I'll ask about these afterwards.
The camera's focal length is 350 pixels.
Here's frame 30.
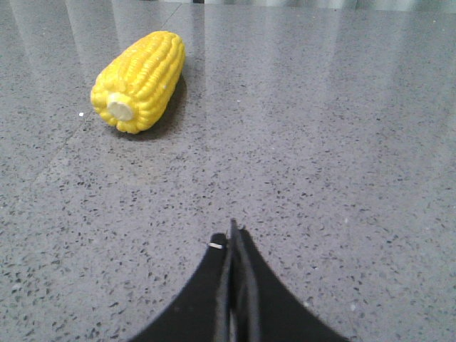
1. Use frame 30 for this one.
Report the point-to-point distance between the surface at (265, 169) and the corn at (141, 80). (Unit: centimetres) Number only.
10.4
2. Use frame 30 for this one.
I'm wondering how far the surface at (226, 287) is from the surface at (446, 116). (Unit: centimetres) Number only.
29.4
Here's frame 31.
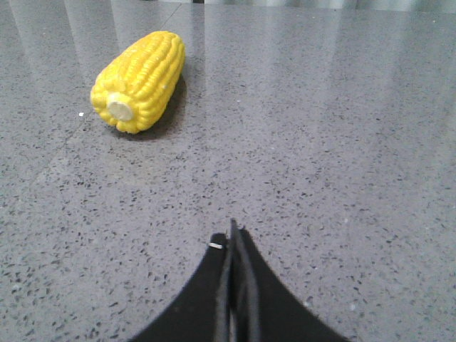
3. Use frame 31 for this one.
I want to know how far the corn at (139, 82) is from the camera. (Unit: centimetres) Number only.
23.9
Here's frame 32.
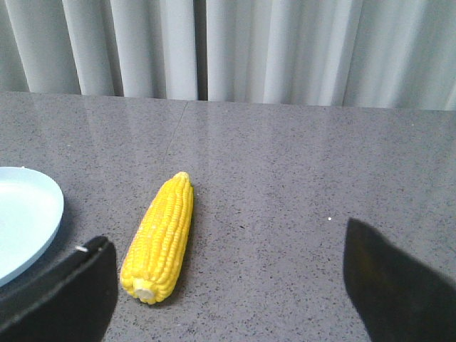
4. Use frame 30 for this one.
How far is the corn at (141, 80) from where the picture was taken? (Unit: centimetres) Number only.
24.1
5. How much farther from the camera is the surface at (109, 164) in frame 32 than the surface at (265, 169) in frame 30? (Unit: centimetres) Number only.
28.0
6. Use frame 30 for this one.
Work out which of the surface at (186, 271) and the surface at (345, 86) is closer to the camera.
surface at (186, 271)
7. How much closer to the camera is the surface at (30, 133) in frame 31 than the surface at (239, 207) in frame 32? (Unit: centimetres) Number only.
17.4
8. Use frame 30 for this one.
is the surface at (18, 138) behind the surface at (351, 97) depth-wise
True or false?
false
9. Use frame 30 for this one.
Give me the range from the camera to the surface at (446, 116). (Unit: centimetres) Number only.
29.8
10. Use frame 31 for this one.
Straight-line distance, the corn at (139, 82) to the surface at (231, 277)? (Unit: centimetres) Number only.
18.2
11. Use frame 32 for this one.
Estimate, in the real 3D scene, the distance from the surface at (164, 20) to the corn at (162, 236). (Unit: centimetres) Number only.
45.9
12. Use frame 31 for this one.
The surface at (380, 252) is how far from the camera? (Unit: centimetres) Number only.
17.7
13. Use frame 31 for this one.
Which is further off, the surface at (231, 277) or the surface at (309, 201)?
surface at (309, 201)
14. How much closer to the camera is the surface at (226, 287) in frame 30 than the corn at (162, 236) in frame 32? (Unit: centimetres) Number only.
24.8
